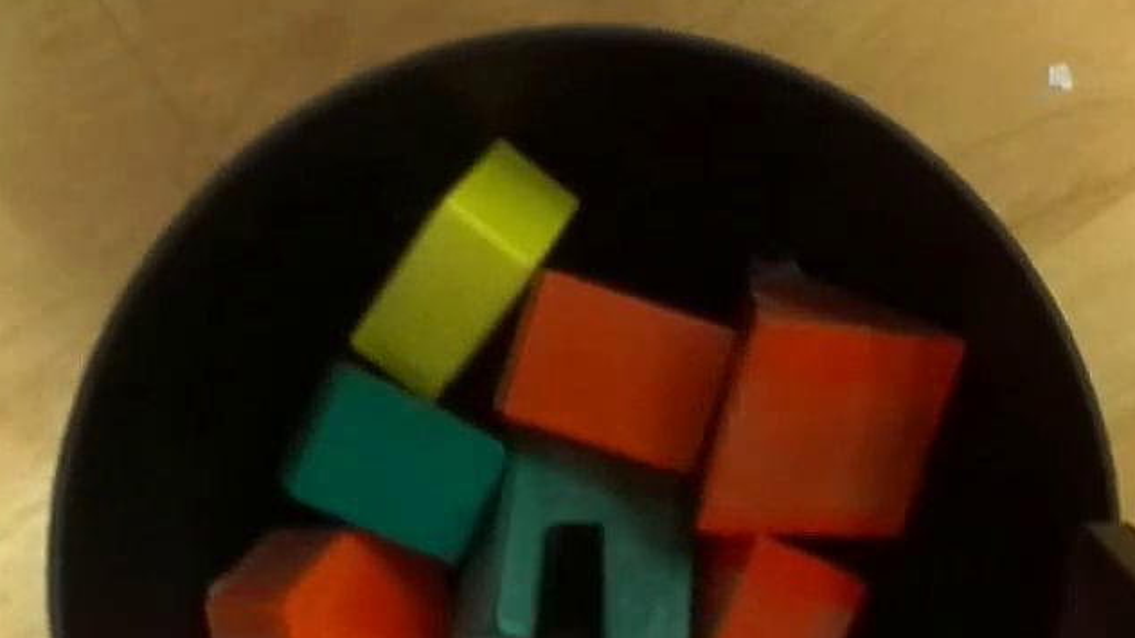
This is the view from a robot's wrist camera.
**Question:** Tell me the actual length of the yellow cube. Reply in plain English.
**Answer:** Roughly 4.4 cm.

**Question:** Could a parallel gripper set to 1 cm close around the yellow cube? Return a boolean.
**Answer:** false

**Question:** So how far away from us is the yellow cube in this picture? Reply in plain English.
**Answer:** Depth: 22.2 cm.

